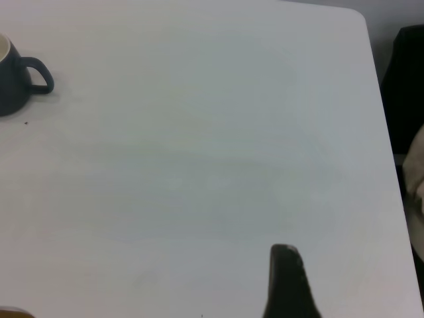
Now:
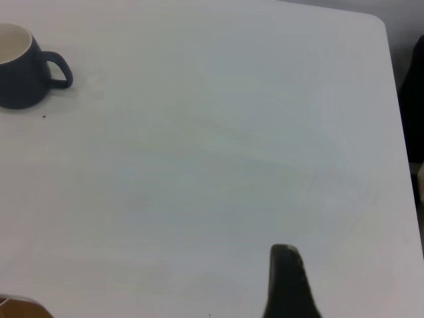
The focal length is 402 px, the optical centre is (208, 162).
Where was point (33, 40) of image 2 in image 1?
[12, 46]
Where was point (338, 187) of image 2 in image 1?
[325, 183]
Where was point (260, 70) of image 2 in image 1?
[244, 69]
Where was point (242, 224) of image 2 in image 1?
[232, 224]
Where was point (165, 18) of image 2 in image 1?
[146, 19]
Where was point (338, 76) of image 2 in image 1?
[321, 72]
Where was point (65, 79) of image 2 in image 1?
[45, 84]
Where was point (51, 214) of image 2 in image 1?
[37, 223]
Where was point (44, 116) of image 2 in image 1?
[25, 123]
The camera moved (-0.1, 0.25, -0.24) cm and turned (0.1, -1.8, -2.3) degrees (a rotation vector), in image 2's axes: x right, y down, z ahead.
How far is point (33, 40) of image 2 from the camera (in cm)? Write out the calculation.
Match in image 1: (12, 46)
Lens distortion: small
Without the rotation = (12, 46) rotated by (-0.1, 1.8, 2.3) degrees = (32, 41)
Parallax in x = 32 - 33 = -1 px, too small to triangulate
Depth ~ 51.1 cm
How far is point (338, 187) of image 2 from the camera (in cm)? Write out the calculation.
Match in image 1: (325, 183)
Lens distortion: small
Without the rotation = (325, 183) rotated by (-0.1, 1.8, 2.3) degrees = (338, 189)
Parallax in y = 189 - 187 = 2 px, too small to triangulate
Depth ~ 53.2 cm
